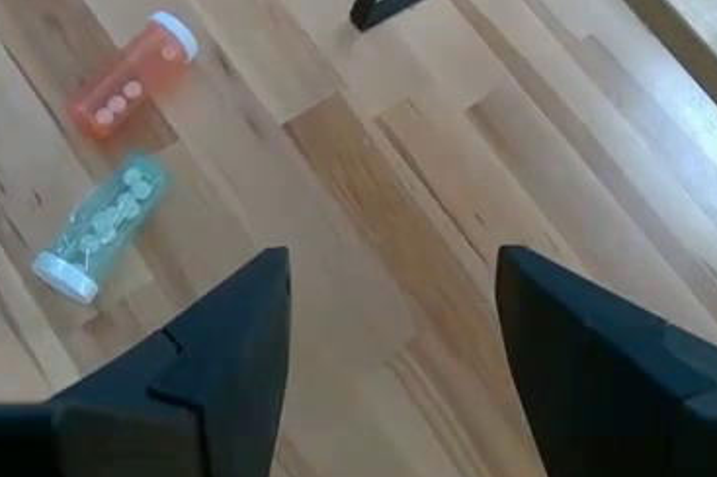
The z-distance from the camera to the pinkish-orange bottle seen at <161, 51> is 302mm.
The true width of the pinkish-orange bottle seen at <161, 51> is 24mm.
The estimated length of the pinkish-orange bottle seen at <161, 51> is 66mm.
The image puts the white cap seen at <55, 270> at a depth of 239mm.
